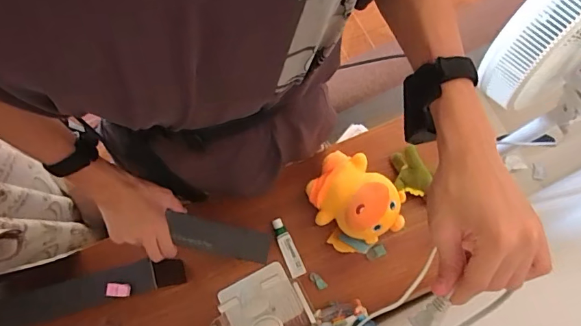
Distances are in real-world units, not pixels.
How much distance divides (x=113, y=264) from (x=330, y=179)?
0.480 meters

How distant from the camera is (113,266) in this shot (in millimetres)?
908

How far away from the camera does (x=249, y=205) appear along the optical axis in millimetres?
872

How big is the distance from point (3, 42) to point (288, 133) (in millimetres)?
331

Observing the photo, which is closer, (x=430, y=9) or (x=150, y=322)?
(x=430, y=9)

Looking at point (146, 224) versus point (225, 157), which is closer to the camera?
point (225, 157)

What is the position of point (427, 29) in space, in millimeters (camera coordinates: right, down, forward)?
(129, -125, 416)

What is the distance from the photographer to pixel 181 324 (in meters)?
0.839

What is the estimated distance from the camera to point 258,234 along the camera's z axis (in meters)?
0.782

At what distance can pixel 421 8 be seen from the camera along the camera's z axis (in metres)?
0.424

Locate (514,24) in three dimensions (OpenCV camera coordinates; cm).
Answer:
(34.9, -21.6, 68.8)

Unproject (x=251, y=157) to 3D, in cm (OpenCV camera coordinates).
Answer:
(-5.2, -0.8, 59.0)

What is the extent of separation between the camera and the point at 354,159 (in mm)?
834

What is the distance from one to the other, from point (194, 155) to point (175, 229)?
194 mm

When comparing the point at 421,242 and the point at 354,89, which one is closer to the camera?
the point at 421,242

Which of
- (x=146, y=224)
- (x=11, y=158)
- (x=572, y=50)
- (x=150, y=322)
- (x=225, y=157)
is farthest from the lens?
(x=11, y=158)

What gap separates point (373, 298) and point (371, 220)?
0.175 m

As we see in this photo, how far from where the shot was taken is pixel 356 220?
30.95 inches

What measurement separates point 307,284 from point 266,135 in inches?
15.40

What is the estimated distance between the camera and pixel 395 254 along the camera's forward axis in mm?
875

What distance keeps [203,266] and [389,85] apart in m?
0.739

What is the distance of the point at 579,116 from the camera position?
0.822m

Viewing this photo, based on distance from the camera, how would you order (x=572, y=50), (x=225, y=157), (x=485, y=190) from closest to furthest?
(x=485, y=190), (x=225, y=157), (x=572, y=50)
